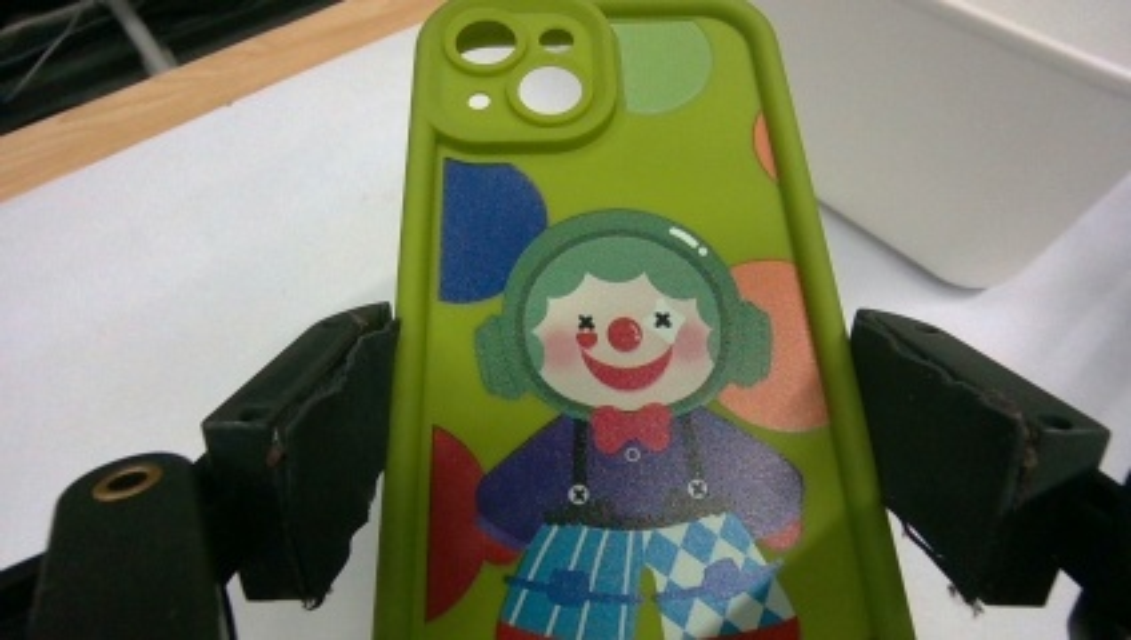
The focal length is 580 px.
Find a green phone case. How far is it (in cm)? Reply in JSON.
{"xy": [633, 497], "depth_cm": 8.0}
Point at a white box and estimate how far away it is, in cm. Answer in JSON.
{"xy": [964, 97], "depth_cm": 17.2}
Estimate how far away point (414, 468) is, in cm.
8.0
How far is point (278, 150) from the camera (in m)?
0.284
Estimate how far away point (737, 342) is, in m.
0.087
